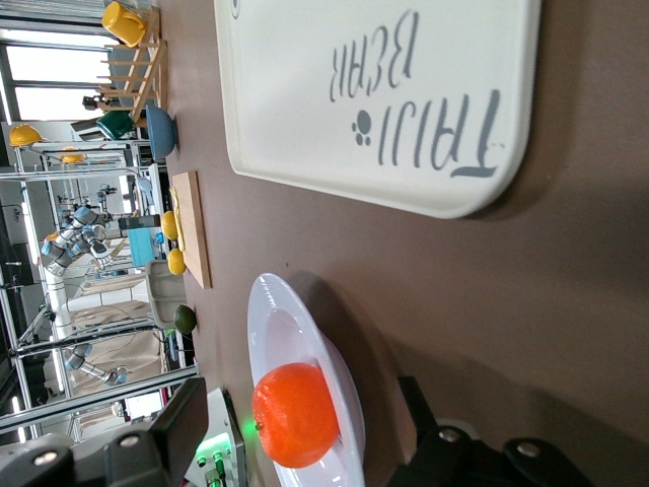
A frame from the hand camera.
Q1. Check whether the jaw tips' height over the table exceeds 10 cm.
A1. Nope

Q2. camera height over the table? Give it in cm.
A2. The camera is 12.3 cm above the table.

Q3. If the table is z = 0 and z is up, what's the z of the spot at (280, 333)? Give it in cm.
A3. Relative to the table, the height of the spot at (280, 333) is 2.0 cm.

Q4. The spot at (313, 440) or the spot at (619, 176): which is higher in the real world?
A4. The one that's higher is the spot at (313, 440).

